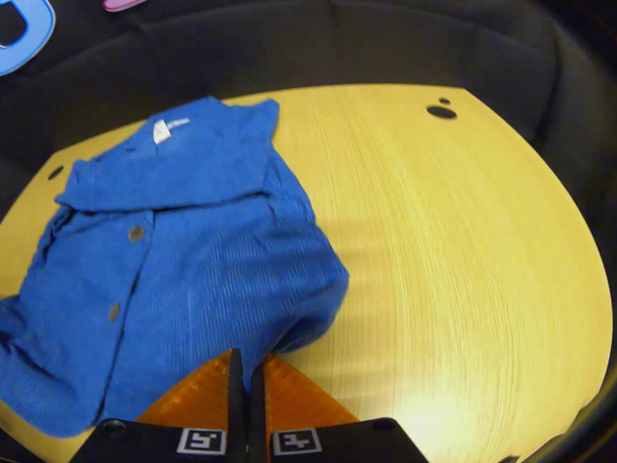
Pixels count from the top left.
The Euclidean distance from the garment at (x=169, y=271) to the table at (x=465, y=254) measures 310 millimeters.
Checking pixel (x=196, y=430) against the table at (x=465, y=254), the farther from the camera turns out to be the table at (x=465, y=254).
From the viewpoint of this photo, pixel (x=89, y=373) is 178 millimeters away.
The camera is separated from the garment at (x=169, y=271) by 262 millimeters.
